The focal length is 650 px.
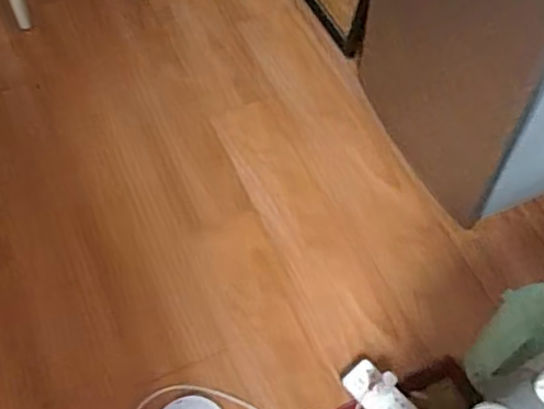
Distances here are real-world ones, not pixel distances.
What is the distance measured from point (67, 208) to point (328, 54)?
2.799ft

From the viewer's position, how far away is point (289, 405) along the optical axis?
53.46 inches

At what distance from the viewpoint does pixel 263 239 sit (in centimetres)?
160.8

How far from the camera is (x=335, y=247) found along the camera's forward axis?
1597mm

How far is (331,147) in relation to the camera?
177.1 centimetres

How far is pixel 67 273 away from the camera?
152.9cm

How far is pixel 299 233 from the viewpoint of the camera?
5.310ft

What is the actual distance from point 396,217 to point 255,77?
0.589m

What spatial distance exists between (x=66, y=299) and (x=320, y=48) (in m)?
1.000

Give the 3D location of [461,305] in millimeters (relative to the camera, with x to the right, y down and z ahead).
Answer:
(421, 224, 1427)

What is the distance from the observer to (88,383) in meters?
1.413

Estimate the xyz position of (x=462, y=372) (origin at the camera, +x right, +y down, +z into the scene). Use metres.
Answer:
(0.398, 0.351, 1.335)

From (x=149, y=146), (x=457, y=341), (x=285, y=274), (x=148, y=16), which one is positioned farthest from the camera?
(x=148, y=16)

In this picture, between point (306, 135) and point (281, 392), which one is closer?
point (281, 392)

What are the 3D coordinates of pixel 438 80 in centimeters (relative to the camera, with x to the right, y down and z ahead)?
(44.3, -33.0, 173.5)

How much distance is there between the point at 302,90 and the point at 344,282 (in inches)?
23.98

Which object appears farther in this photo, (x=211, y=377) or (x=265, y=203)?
(x=265, y=203)

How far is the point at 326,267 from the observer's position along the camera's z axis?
1566mm

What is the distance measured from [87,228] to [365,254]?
2.201 feet

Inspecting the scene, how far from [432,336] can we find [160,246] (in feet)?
2.193

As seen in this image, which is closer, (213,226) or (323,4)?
(213,226)

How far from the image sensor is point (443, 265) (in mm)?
1521

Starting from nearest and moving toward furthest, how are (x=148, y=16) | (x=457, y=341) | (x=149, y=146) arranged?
(x=457, y=341), (x=149, y=146), (x=148, y=16)
